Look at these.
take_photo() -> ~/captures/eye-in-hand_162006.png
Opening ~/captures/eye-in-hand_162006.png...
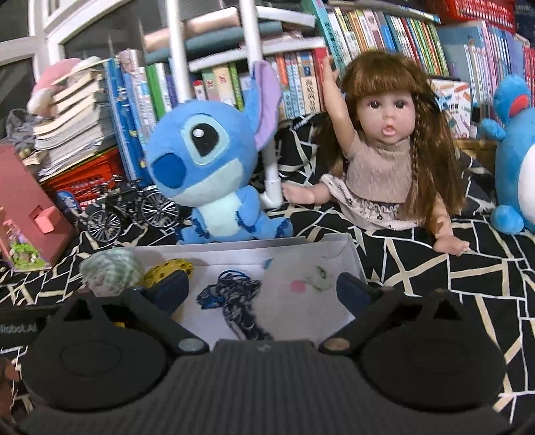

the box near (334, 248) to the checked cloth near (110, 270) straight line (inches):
9.2
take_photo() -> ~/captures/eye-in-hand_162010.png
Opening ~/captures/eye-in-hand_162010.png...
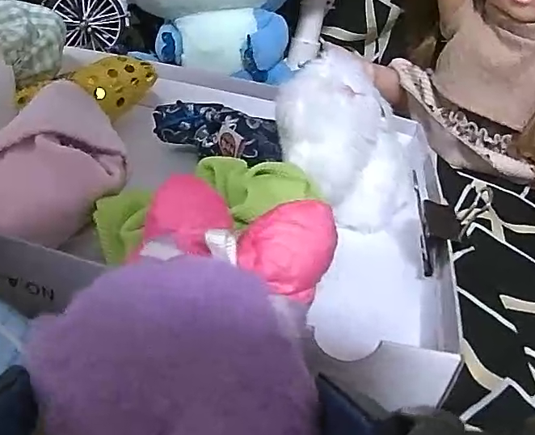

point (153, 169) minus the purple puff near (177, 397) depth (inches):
6.8
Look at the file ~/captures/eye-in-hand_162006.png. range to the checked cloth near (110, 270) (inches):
8.3
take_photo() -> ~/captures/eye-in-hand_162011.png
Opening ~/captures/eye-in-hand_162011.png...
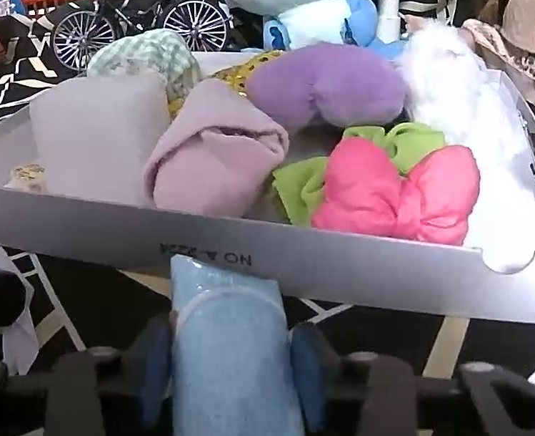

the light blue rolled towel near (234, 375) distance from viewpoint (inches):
5.2
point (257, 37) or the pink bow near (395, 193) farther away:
point (257, 37)
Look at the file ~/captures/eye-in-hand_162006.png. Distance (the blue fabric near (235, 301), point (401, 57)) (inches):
11.6
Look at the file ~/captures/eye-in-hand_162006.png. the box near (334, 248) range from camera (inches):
10.2
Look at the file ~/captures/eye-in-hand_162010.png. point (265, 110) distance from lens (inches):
14.9
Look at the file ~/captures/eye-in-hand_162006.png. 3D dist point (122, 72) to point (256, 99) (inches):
9.3
